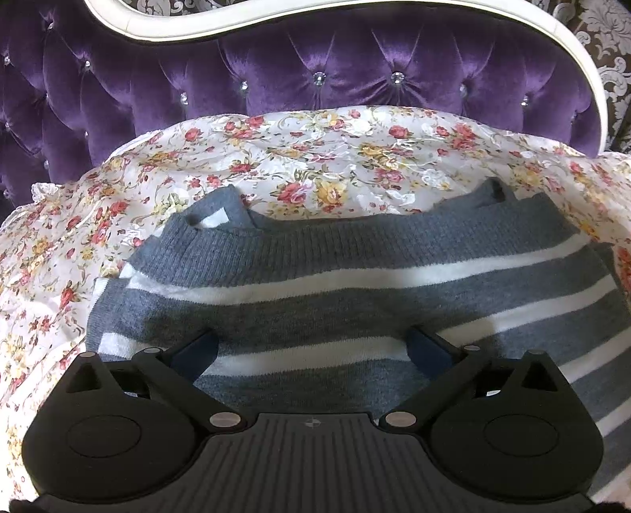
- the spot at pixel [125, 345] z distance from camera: 122 mm
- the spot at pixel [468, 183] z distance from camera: 229 mm
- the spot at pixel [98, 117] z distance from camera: 326 mm
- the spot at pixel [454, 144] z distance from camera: 276 mm
